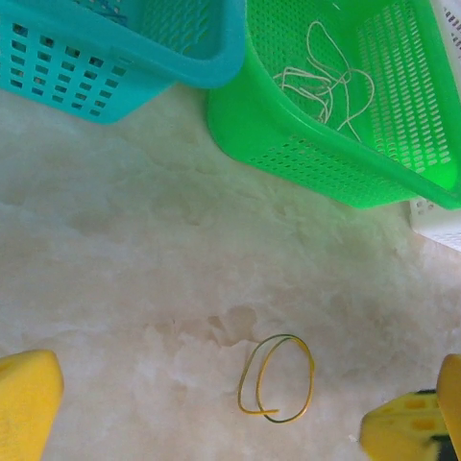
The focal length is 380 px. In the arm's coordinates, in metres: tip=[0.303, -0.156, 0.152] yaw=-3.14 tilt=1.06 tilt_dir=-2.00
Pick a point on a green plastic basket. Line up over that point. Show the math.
Green plastic basket: pixel (413, 153)
Where the gripper would land: (91, 394)
Offset right in the picture ≈ 0.255 m
Offset up in the picture ≈ 0.232 m
Picture right, in the arm's axes = (cos(yaw), sin(yaw)) = (cos(-3.14), sin(-3.14)) = (-1.000, -0.002)
Picture up, in the arm's axes = (-sin(yaw), cos(yaw)) = (0.002, -1.000)
Move = offset right · picture right + offset up · picture up = 0.255 · (-1.000, -0.002) + 0.232 · (0.002, -1.000) = (-0.255, -0.233) m
New position = tip + move = (0.303, -0.156) + (-0.255, -0.233) = (0.048, -0.389) m
Distance to move = √((-0.255)² + (-0.233)²) = 0.345 m
Already lined up (within 0.02 m)? 0.345 ≥ 0.02, so no
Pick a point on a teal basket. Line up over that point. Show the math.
Teal basket: pixel (93, 60)
Where the gripper would land: (91, 394)
Offset right in the picture ≈ -0.046 m
Offset up in the picture ≈ 0.142 m
Picture right, in the arm's axes = (cos(yaw), sin(yaw)) = (cos(-3.14), sin(-3.14)) = (-1.000, -0.002)
Picture up, in the arm's axes = (-sin(yaw), cos(yaw)) = (0.002, -1.000)
Move = offset right · picture right + offset up · picture up = -0.046 · (-1.000, -0.002) + 0.142 · (0.002, -1.000) = (0.046, -0.142) m
New position = tip + move = (0.303, -0.156) + (0.046, -0.142) = (0.349, -0.298) m
Distance to move = √(0.046² + (-0.142)²) = 0.149 m
Already lined up (within 0.02 m)? 0.149 ≥ 0.02, so no
